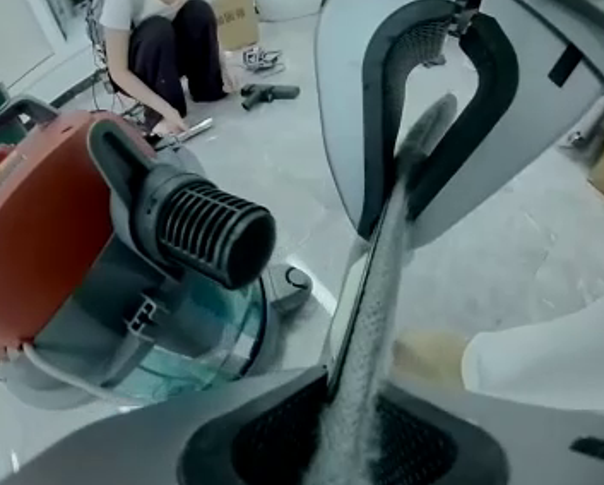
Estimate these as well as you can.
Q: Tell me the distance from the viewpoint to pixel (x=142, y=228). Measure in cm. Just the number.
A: 13.9
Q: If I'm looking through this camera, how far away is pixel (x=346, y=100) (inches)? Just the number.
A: 3.3
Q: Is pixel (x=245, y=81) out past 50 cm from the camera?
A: yes
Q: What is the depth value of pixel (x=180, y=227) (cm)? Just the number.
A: 13.2
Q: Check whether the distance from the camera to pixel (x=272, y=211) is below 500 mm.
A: no
